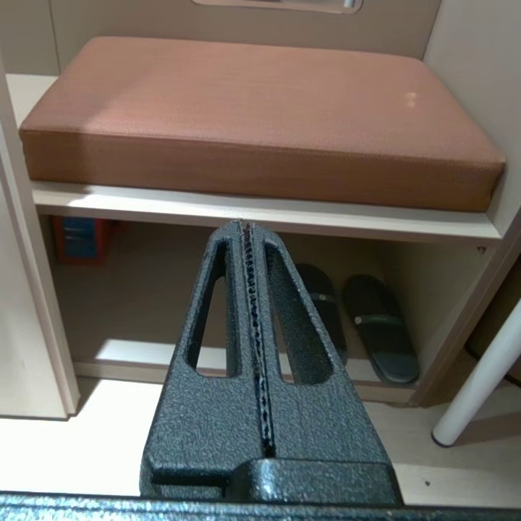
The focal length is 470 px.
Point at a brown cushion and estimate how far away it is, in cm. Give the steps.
Position in the image: (175, 114)
Edge pixels: (37, 104), (485, 136)
Span in the image = √((485 − 37)² + (136 − 104)²) = 449 px
Real span ≈ 67.5 cm
Distance = focal length × real span ÷ span in the image = 470 × 67.5 ÷ 449 = 70.7 cm
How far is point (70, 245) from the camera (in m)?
1.06
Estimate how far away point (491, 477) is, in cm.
83.6
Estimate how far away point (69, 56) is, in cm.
104.2
